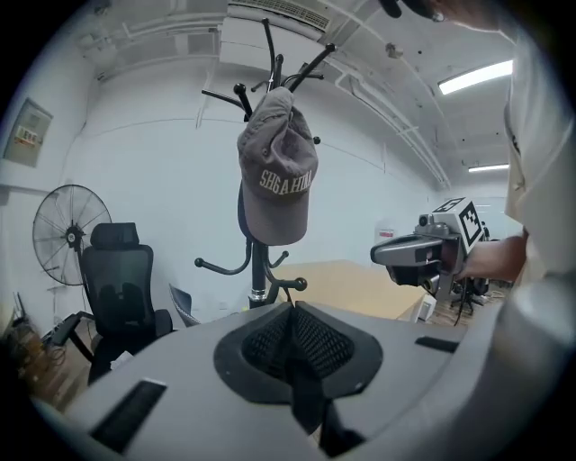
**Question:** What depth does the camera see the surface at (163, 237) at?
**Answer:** 933 mm

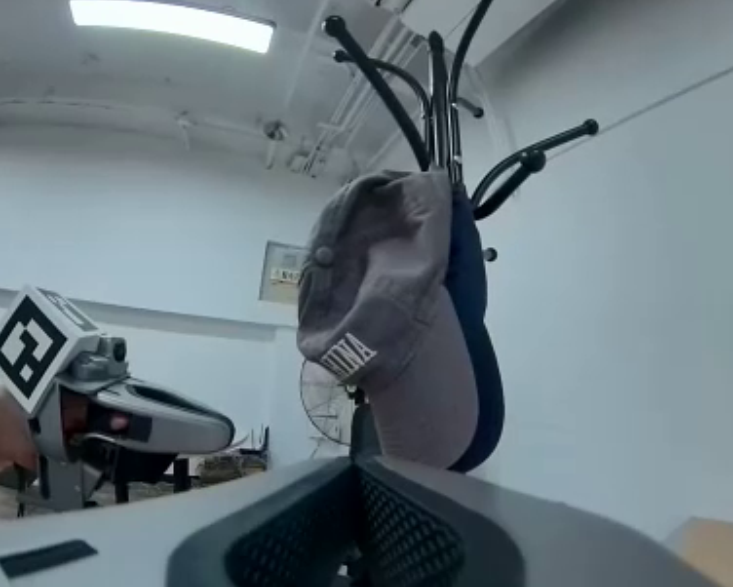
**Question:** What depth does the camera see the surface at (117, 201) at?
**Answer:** 1963 mm

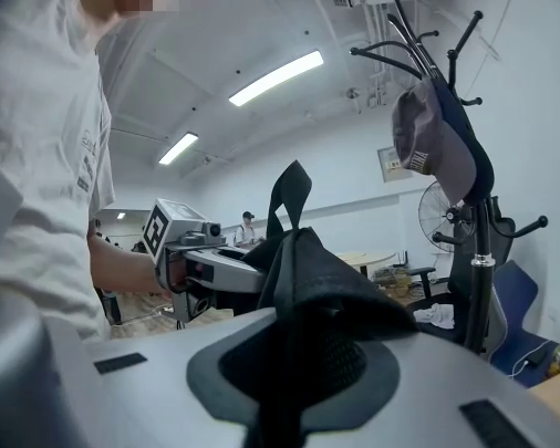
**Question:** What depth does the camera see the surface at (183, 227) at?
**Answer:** 191 mm

